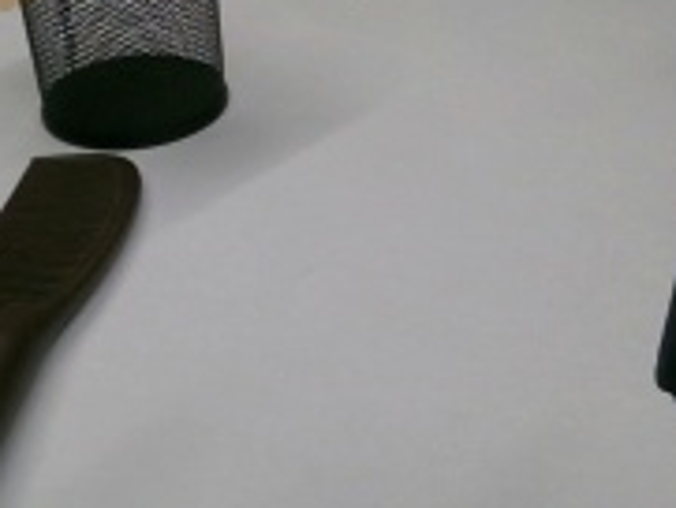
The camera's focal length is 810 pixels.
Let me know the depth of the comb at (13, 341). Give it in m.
0.211
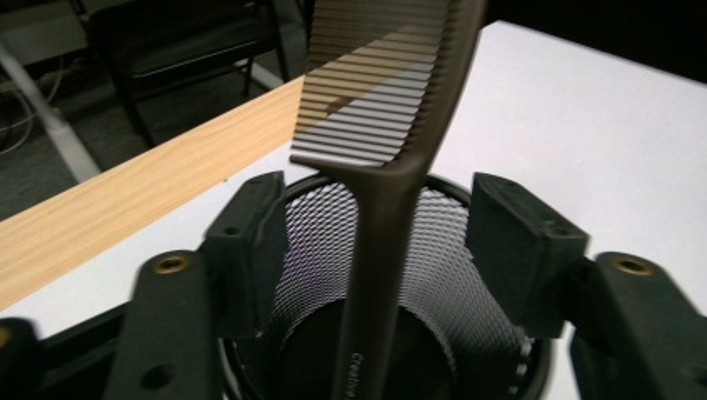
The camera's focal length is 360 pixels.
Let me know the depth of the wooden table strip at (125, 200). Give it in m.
0.271
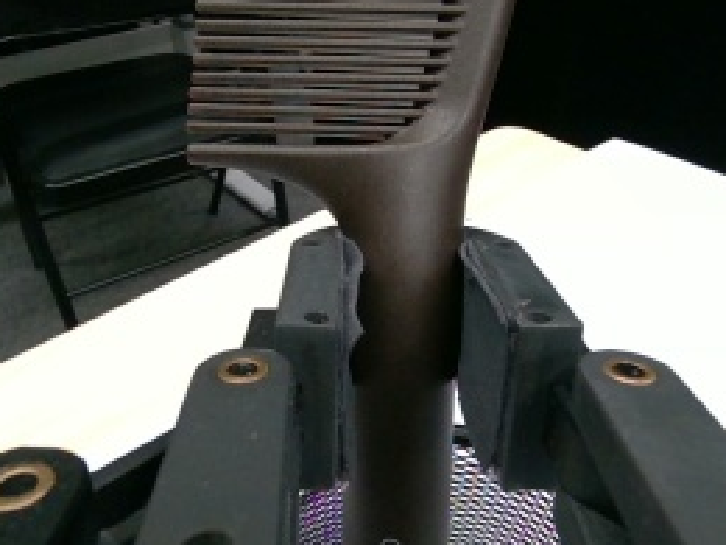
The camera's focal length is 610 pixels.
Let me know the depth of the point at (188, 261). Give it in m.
1.366
